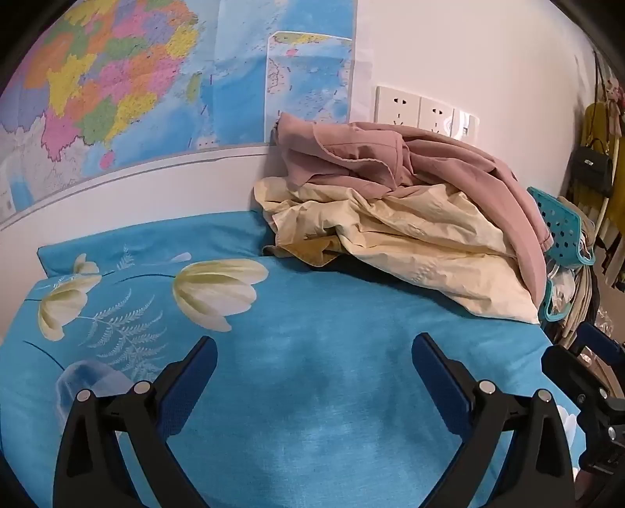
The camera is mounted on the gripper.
Prompt: Say whether the crumpled pink garment at column 449, row 163 is located less than 10 cm from the camera that shot this.
[A] No [B] Yes
Response: [A]

Prompt: Give me the range from the camera to the blue bedsheet at column 312, row 351.
[A] 39 cm [B] 67 cm [C] 23 cm
Response: [C]

Prompt: How far is the pale yellow garment at column 409, row 242 from me, looking through this camera?
[A] 13 cm [B] 3 cm [C] 6 cm [D] 25 cm
Response: [D]

Prompt: I need the actual distance from the pale yellow garment at column 409, row 242 to the crumpled pink garment at column 449, row 163, not the on-screen one.
[A] 6 cm [B] 20 cm [C] 3 cm [D] 11 cm
Response: [D]

Prompt: How far away does point column 418, row 421 sit from the point where this was shot?
[A] 50 cm [B] 29 cm [C] 17 cm [D] 87 cm
Response: [C]

Prompt: point column 420, row 419 vs point column 257, row 348, which is further away
[A] point column 257, row 348 [B] point column 420, row 419
Response: [A]

Prompt: Checking: how far is point column 247, row 180 from my camera right now?
[A] 37 cm [B] 52 cm [C] 18 cm [D] 26 cm
Response: [A]

Prompt: For point column 220, row 219 and point column 350, row 223, which is farther from the camera?
[A] point column 350, row 223 [B] point column 220, row 219
Response: [B]

